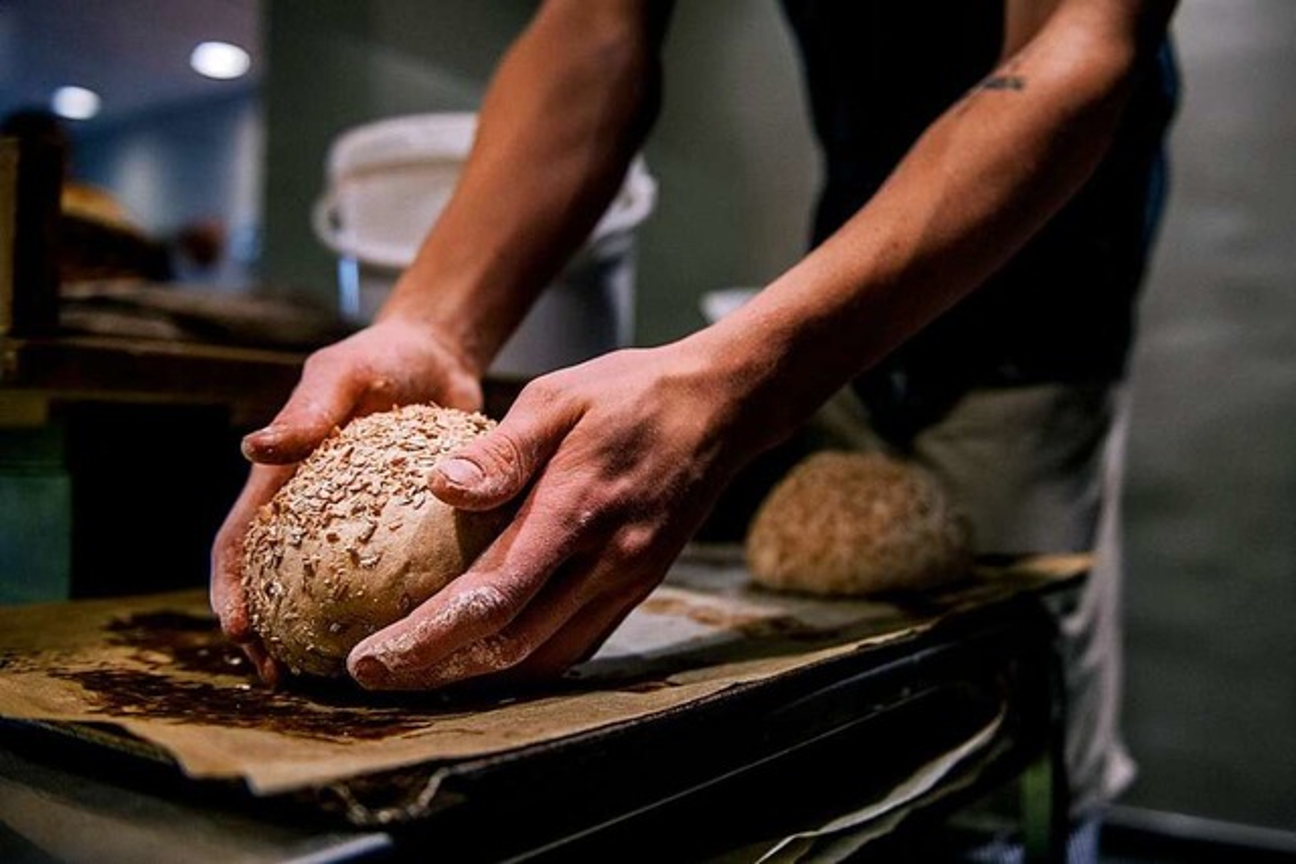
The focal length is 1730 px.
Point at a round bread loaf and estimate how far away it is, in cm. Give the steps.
Position in the image: (359, 537)
Edge pixels: (266, 648), (464, 413)
Span in pixels = sqrt((464 - 266)**2 + (648 - 413)**2) = 307 px
True span ~ 14.2 cm
Depth = focal length * true span / span in pixels = 1730 * 14.2 / 307 = 80.0 cm
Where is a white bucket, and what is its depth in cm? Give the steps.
Position in the image: (412, 203)
Edge pixels: (331, 175), (630, 308)
Span in pixels = sqrt((630 - 331)**2 + (308 - 175)**2) = 327 px
True span ~ 29.5 cm
Depth = focal length * true span / span in pixels = 1730 * 29.5 / 327 = 156.1 cm
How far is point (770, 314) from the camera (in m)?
0.852
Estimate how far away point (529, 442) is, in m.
0.767
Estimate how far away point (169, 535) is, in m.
1.117
